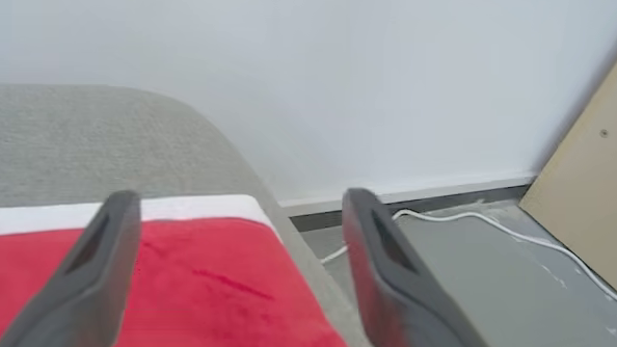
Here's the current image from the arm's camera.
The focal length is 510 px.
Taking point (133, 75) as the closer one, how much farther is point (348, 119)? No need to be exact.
Close to 20 centimetres.
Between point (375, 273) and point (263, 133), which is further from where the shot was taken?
Point (263, 133).
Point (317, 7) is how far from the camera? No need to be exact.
The depth is 58 centimetres.
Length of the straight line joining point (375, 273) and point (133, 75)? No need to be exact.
Best guess: 49 centimetres.
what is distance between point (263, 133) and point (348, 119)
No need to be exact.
Looks like 13 centimetres.
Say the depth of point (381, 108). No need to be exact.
Its depth is about 73 centimetres.
